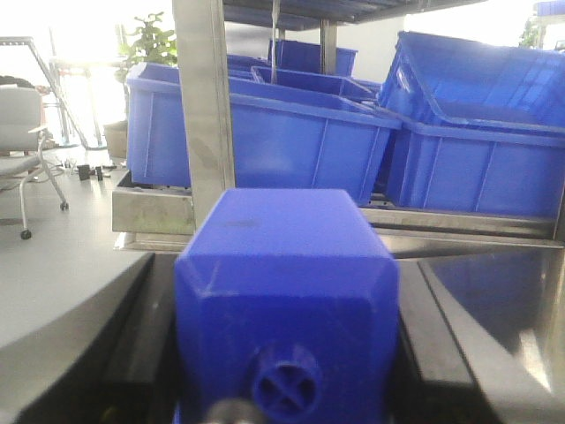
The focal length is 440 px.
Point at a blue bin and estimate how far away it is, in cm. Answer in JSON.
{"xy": [287, 300], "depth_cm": 7.5}
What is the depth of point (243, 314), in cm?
7.6
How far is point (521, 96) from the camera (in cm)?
102.7
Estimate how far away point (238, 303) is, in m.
0.075
